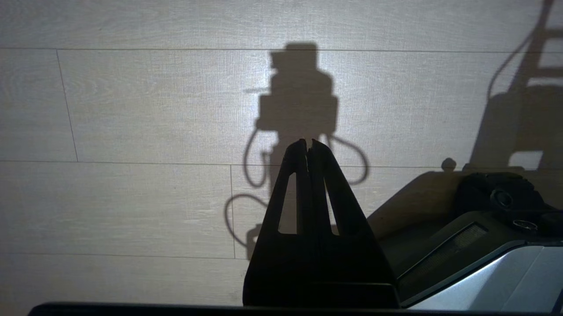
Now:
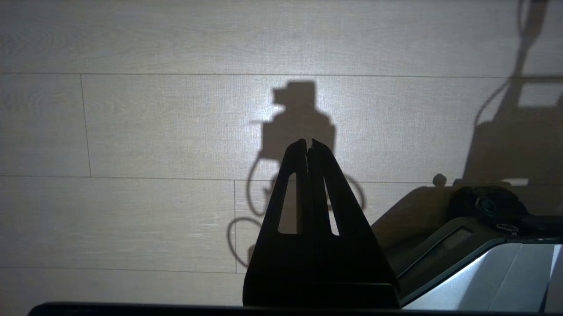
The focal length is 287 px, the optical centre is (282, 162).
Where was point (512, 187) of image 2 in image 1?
[526, 173]
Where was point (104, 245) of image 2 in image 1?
[98, 231]
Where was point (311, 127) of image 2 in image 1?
[312, 107]
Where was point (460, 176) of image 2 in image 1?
[468, 159]
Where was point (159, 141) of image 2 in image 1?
[148, 123]
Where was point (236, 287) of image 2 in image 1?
[235, 272]
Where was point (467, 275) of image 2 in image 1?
[481, 278]
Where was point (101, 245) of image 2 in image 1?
[94, 232]
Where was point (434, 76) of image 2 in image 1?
[450, 51]
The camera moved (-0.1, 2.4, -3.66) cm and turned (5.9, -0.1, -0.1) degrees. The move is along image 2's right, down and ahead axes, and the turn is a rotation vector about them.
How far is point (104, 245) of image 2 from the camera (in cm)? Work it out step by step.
Match in image 1: (98, 231)
Lens distortion: small
With the camera's turn undone = (98, 231) rotated by (-5.9, 0.1, 0.1) degrees = (93, 263)
Disparity in y = 263 - 245 = 18 px
Pixels from centre = 263 - 162 = 101 px
Depth = (focal length · move down - pixels from centre · move ahead) / disparity = (287 · 2.4 - 101 · (-3.66)) / 18 = (688.8 - (-369.66)) / 18 = 1058.46 / 18 = 58.8 cm
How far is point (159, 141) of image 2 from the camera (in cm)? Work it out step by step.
Match in image 1: (148, 123)
Lens distortion: small
With the camera's turn undone = (148, 123) rotated by (-5.9, 0.1, 0.1) degrees = (150, 153)
Disparity in y = 153 - 141 = 12 px
Pixels from centre = 153 - 162 = -9 px
Depth = (focal length · move down - pixels from centre · move ahead) / disparity = (287 · 2.4 - (-9) · (-3.66)) / 12 = (688.8 - 32.94) / 12 = 655.86 / 12 = 54.7 cm
